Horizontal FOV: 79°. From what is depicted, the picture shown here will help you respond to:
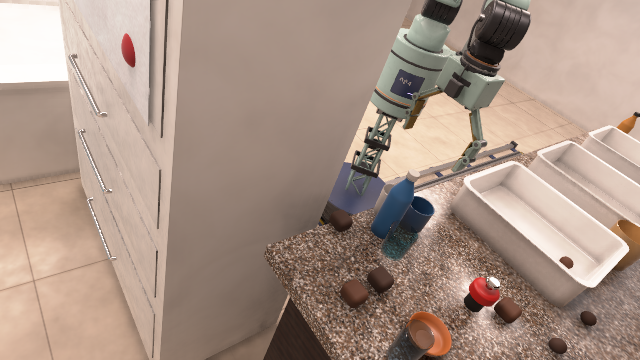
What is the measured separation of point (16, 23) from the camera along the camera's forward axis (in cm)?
296.4

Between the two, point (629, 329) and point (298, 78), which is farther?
point (629, 329)

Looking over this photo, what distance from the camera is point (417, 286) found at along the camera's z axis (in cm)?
110.7

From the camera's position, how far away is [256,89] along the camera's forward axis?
2.695ft

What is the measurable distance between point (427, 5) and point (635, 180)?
143.6 centimetres

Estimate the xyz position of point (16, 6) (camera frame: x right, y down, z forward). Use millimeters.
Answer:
(-2479, -1417, 3155)

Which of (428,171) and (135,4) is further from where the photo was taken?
(428,171)

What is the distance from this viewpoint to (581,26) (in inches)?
197.98

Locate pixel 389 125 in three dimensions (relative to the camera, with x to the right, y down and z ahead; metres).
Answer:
(0.383, -0.300, 2.126)

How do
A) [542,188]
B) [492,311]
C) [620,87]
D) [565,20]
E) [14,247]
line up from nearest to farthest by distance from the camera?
[492,311], [542,188], [14,247], [620,87], [565,20]

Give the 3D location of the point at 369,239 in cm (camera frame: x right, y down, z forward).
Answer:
(15.3, 18.4, 119.4)

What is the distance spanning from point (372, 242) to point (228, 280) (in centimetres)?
50.3

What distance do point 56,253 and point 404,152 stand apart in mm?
2605

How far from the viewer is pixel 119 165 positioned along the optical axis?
4.096 feet

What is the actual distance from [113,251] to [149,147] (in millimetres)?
983

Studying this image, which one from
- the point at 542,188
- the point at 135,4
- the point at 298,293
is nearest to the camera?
the point at 135,4

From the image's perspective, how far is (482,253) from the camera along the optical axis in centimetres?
130.0

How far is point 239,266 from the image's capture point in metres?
1.279

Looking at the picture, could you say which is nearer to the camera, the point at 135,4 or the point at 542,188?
the point at 135,4

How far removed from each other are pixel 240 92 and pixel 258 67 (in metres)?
0.064

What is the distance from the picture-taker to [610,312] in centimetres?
126.3

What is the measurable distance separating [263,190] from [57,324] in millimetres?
1171

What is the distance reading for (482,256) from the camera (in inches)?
50.73
